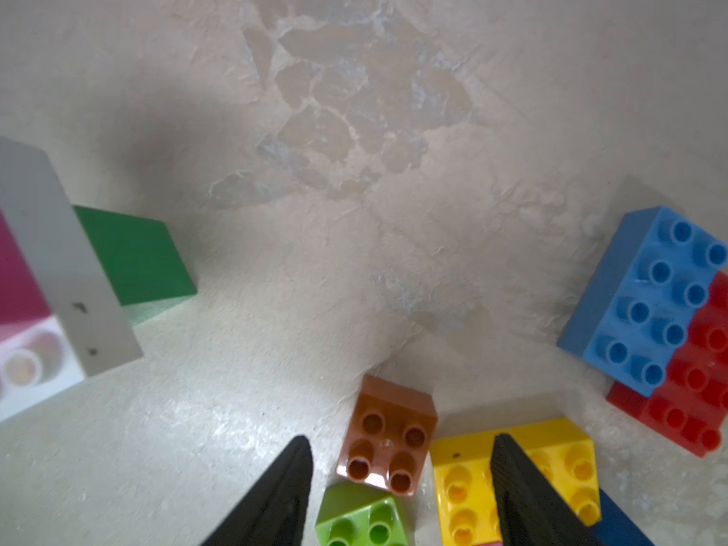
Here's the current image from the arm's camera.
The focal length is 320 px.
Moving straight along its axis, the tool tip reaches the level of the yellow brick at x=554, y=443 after 0.9 inches.
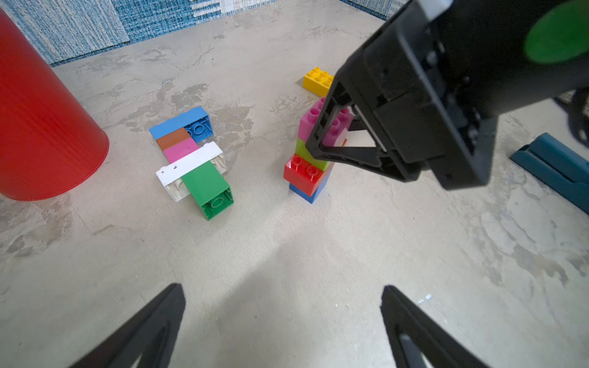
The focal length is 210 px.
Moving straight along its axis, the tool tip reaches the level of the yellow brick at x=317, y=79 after 11.2 inches.
